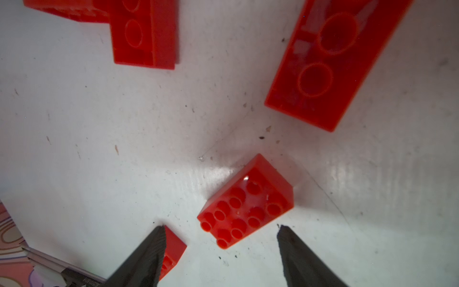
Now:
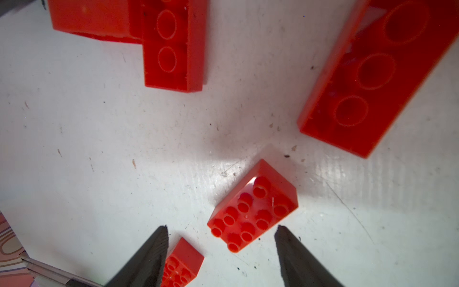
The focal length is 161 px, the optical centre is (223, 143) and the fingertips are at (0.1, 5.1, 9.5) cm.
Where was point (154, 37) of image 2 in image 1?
[120, 10]
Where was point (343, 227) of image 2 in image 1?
[321, 213]
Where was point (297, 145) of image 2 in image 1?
[272, 125]
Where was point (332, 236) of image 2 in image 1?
[310, 223]
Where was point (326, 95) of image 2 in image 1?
[288, 63]
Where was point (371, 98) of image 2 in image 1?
[335, 65]
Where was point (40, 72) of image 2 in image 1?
[25, 57]
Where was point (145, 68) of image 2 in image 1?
[113, 44]
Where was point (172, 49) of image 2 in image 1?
[137, 21]
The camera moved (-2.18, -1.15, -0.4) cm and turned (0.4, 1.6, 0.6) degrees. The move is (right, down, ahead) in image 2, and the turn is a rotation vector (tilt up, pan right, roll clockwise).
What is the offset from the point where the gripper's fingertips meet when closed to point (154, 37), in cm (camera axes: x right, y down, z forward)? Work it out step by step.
Match in image 1: (120, 10)
Lens distortion: small
Corrected for the turn = (120, 10) rotated by (-0.4, -1.6, -0.6) degrees = (113, 11)
Parallax in x = 113 - 154 = -41 px
Pixels from centre = 113 - 223 = -110 px
Depth = (focal length * move right - pixels from centre * move ahead) / parallax = (161 * (-2.18) - (-110) * (-0.4)) / (-41) = (-350.98 - 44) / (-41) = -394.98 / (-41) = 9.6 cm
Right of the camera: about -4.1 cm
Down from the camera: about -5.9 cm
Offset = (right, down, depth) - fingertips = (-4.1, -5.9, 9.6) - (0.1, 5.1, 9.5) = (-4.2, -11.0, 0.1) cm
Between the fingers? no
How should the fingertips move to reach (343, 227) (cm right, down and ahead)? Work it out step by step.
Match in image 1: (321, 213)
Lens distortion: small
Corrected for the turn = (321, 213) rotated by (-0.4, -1.6, -0.6) degrees = (316, 212)
Parallax in x = 316 - 343 = -27 px
Pixels from centre = 316 - 223 = 93 px
Depth = (focal length * move right - pixels from centre * move ahead) / parallax = (161 * (-2.18) - 93 * (-0.4)) / (-27) = (-350.98 - (-37.2)) / (-27) = -313.78 / (-27) = 11.6 cm
Right of the camera: about 8.7 cm
Down from the camera: about 5.6 cm
Offset = (right, down, depth) - fingertips = (8.7, 5.6, 11.6) - (0.1, 5.1, 9.5) = (8.6, 0.5, 2.1) cm
Between the fingers? no
